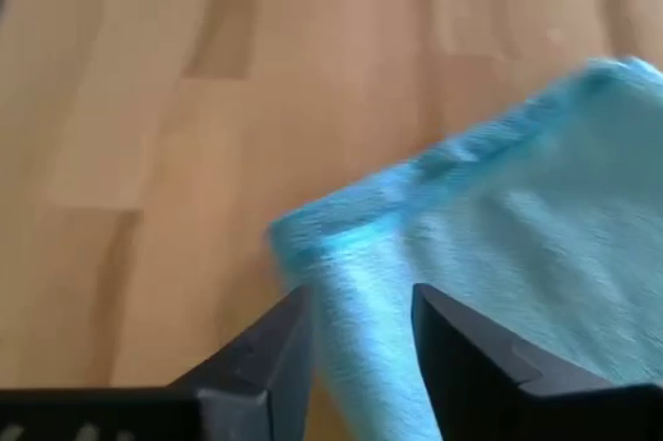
The teal towel near 555,216 sideways from the fingers: how far (m)? Leave out the unit. Use signs: + is left.

-0.089

What is the projected distance from the fingertips to the teal towel near 555,216 along the approach direction (m)? Leave out the unit.

0.074

